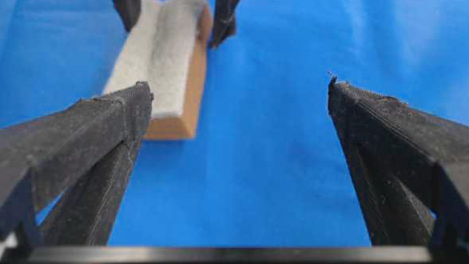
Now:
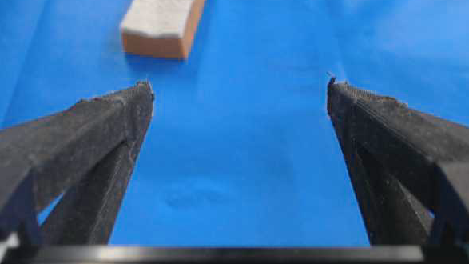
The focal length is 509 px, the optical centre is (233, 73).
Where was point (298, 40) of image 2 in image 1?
hidden
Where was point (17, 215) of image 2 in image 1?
on the gripper
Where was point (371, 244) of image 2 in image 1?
on the gripper
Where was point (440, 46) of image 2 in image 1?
out of view
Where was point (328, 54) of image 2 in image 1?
hidden
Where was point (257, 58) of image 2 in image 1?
[285, 145]
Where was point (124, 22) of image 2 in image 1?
hidden
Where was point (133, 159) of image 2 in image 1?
on the gripper
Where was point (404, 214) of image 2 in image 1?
on the gripper
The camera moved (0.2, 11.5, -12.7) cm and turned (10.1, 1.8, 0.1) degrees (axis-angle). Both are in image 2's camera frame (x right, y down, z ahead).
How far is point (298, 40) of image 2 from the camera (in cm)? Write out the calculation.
In image 1: hidden, so can't triangulate
Depth ≈ 45.3 cm
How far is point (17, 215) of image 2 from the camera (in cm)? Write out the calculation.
In image 1: it moves with the camera, so can't triangulate
Depth ≈ 9.1 cm
